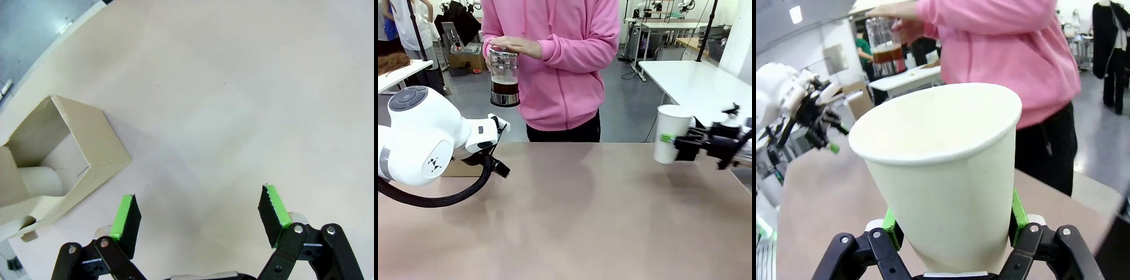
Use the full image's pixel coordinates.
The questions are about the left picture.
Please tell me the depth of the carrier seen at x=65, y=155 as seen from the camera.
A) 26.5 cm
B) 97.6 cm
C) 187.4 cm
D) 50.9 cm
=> A
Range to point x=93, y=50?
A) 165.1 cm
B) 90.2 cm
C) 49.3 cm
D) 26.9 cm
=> D
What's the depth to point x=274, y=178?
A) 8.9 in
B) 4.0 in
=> A
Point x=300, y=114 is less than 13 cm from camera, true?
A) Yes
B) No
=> B
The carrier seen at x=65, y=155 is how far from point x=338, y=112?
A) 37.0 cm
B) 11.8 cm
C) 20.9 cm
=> A
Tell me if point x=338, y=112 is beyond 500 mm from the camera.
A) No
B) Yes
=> A
